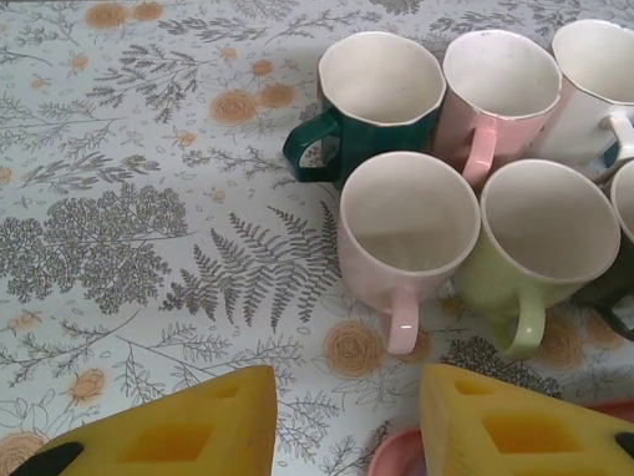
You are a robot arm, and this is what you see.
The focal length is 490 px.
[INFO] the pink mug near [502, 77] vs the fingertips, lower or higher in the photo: Higher.
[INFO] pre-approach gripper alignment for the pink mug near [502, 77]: Right: 11.7 centimetres, up: 0.3 centimetres.
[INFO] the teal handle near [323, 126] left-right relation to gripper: Left.
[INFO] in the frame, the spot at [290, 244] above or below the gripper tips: Above.
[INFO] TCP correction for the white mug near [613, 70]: Right: 20.3 centimetres, up: 0.8 centimetres.
